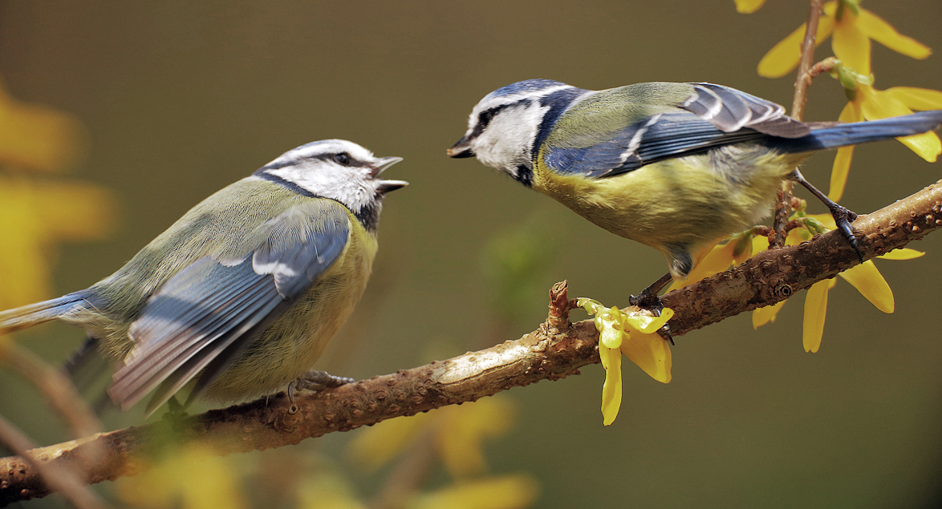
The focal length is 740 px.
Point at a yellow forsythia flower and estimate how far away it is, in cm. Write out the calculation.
Pixel: (444, 430)
Endpoints: (348, 450), (513, 421)
Apparent size = √((513 − 348)² + (450 − 421)²) = 168 px
Real size ≈ 3.5 cm
Distance from the camera = focal length × real size / apparent size = 740 × 3.5 / 168 = 15.4 cm
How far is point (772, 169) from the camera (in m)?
0.111
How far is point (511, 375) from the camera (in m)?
0.116
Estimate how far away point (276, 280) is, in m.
0.132
